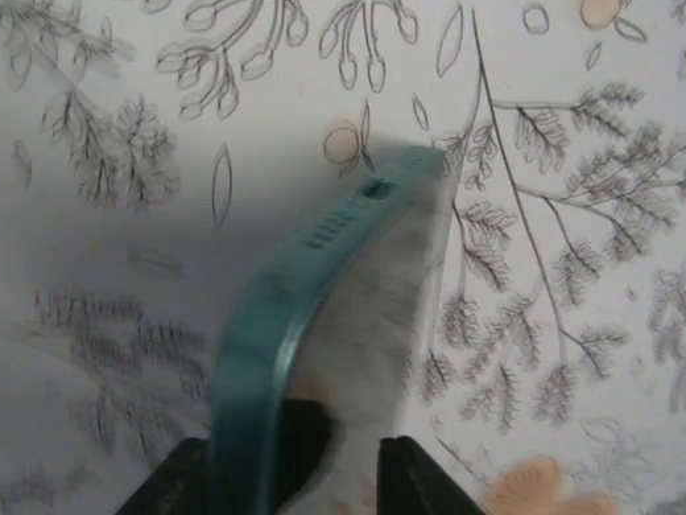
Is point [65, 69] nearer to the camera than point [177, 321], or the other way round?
Point [65, 69].
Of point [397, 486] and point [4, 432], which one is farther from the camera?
Point [4, 432].
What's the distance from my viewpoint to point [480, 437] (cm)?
16.2 cm.
